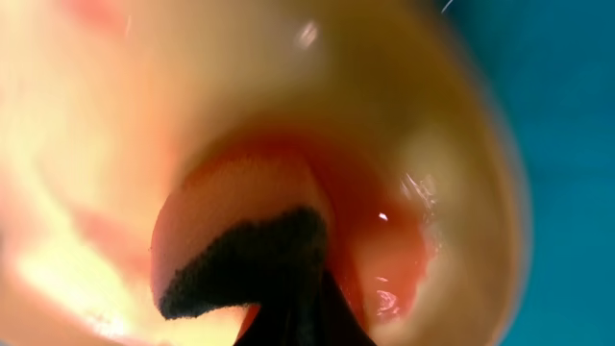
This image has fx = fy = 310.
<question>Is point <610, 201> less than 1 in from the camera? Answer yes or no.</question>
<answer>no</answer>
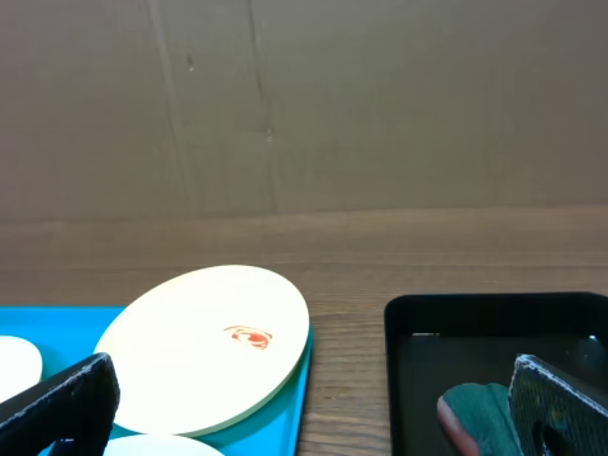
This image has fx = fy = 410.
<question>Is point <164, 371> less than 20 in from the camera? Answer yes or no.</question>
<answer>yes</answer>
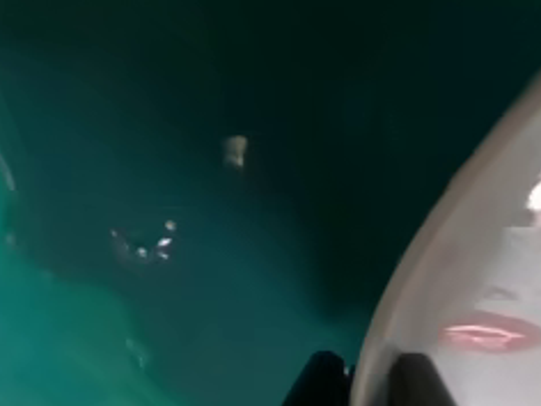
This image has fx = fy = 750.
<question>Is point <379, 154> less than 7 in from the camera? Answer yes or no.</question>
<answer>yes</answer>
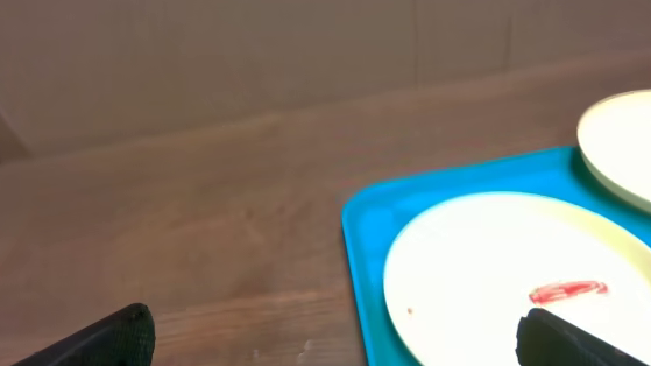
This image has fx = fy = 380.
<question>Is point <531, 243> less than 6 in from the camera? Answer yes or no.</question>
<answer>no</answer>
